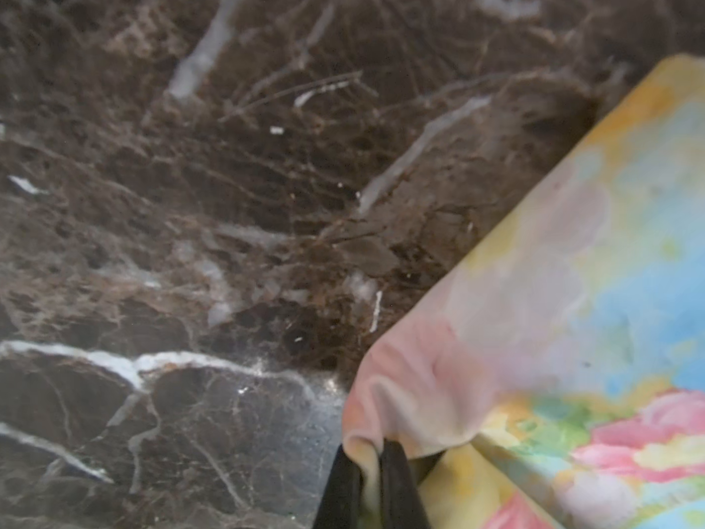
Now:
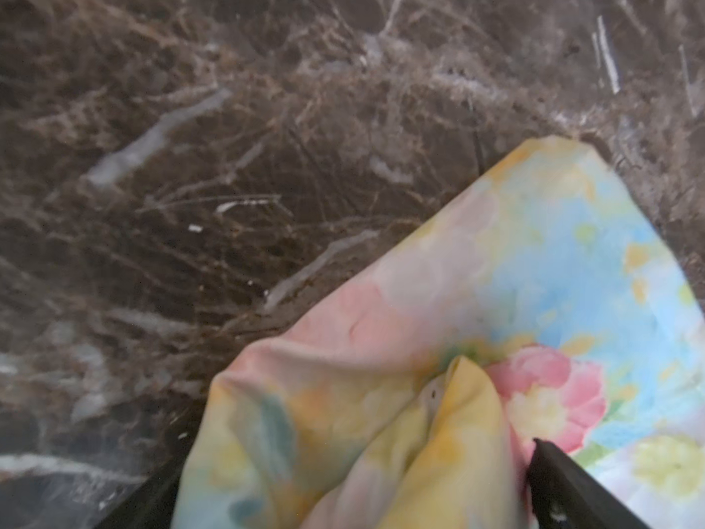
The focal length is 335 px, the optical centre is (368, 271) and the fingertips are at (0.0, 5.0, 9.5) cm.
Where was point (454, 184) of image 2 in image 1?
[608, 1]
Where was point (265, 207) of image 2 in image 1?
[346, 91]
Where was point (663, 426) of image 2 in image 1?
out of view
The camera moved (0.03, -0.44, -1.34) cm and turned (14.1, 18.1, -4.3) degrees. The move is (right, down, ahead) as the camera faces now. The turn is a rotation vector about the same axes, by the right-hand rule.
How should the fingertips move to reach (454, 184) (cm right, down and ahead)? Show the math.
In image 1: (608, 1)
Lens distortion: small, but non-square pixels can throw off triangulation
Estimated depth ≈ 11.3 cm
Right of the camera = (x − centre x) × depth / focal length = (454 − 368) × 11.3 / 335 = 2.9 cm
Down from the camera = (y − centre y) × depth / focal length = (184 − 271) × 11.3 / 335 = -2.9 cm
From the fingertips = (right, down, depth) − fingertips = (2.9, -2.9, 11.3) − (0.0, 5.0, 9.5) = (2.9, -7.9, 1.8) cm
Between the fingers? no
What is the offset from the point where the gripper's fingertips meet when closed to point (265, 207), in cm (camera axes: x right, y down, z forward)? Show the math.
In image 1: (346, 91)
Lens distortion: small, but non-square pixels can throw off triangulation
Estimated depth ≈ 9.8 cm
Right of the camera = (x − centre x) × depth / focal length = (265 − 368) × 9.8 / 335 = -3.0 cm
Down from the camera = (y − centre y) × depth / focal length = (207 − 271) × 9.8 / 335 = -1.9 cm
From the fingertips = (right, down, depth) − fingertips = (-3.0, -1.9, 9.8) − (0.0, 5.0, 9.5) = (-3.0, -6.9, 0.3) cm
Between the fingers? no
